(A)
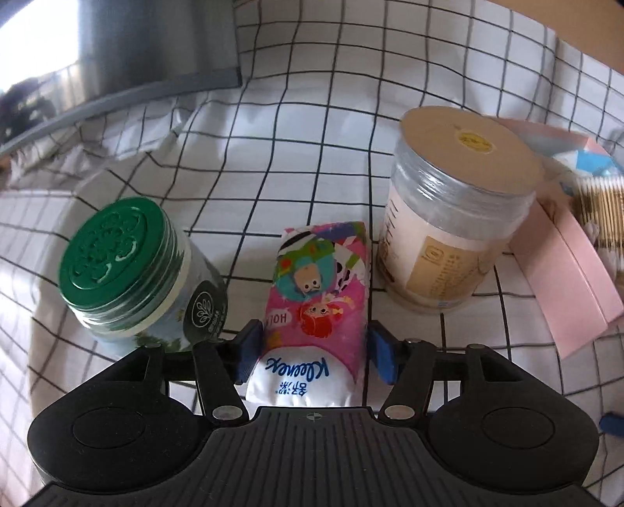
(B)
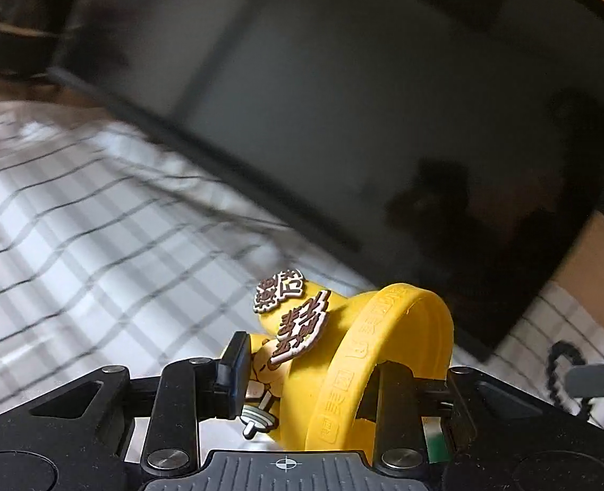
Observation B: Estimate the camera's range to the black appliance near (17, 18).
42.5 centimetres
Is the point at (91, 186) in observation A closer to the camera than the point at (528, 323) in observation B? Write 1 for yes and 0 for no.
1
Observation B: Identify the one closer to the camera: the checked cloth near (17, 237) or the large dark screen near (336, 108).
The checked cloth
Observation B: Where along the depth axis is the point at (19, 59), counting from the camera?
46.5 centimetres
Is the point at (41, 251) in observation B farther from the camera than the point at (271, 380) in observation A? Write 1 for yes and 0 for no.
1
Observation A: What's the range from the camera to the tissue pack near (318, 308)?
13.7 centimetres
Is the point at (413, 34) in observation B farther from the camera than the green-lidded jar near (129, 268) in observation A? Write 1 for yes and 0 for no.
1
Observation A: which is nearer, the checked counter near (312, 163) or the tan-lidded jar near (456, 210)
The tan-lidded jar
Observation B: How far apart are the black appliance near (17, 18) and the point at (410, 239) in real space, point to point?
66.3 centimetres
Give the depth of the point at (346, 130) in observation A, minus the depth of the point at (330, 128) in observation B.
-13.5 centimetres
